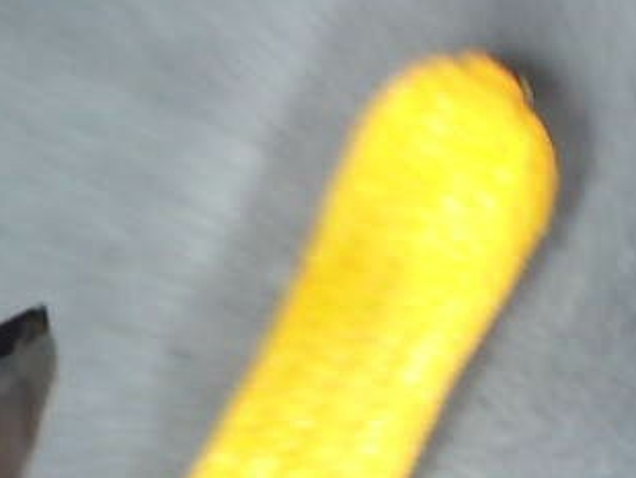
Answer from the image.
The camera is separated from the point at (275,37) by 21.9 centimetres.
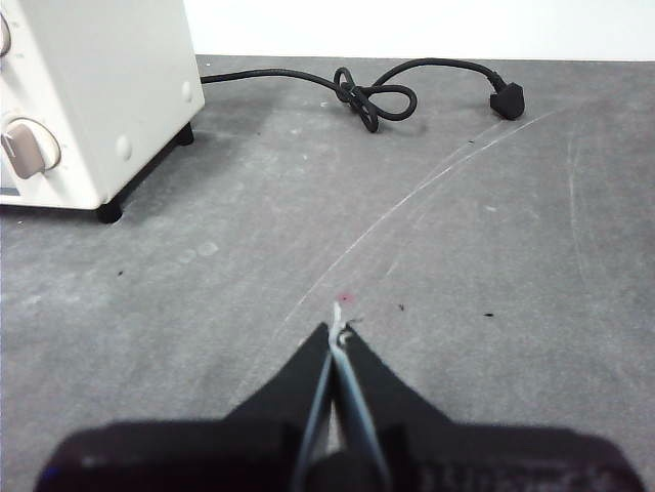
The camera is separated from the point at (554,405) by 23.0 centimetres.
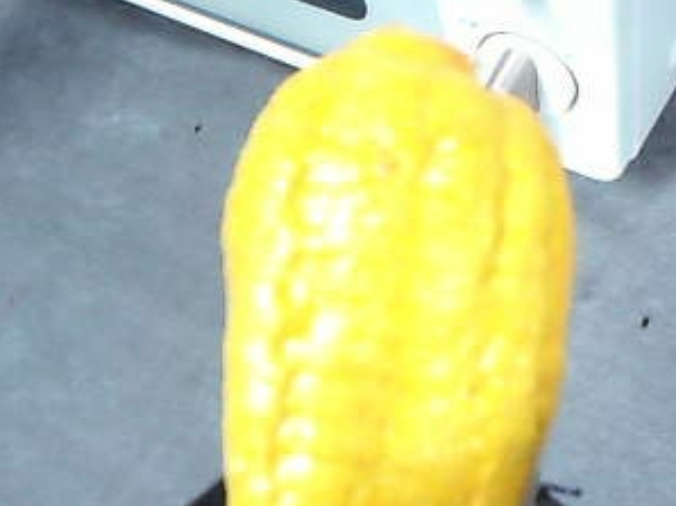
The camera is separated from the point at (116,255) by 44.3 centimetres.
